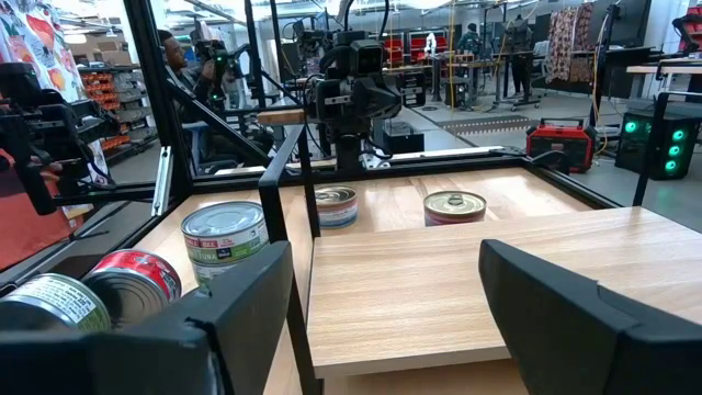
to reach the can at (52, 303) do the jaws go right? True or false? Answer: False.
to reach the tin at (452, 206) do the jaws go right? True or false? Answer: True.
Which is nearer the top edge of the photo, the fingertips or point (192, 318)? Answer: The fingertips.
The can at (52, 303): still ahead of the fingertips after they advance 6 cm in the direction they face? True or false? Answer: True.
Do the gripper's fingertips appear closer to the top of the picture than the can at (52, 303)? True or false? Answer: True.
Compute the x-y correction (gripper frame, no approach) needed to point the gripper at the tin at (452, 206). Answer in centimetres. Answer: Right by 12.5 cm and down by 12.7 cm.
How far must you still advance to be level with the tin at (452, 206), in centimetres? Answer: ~35.9 cm.
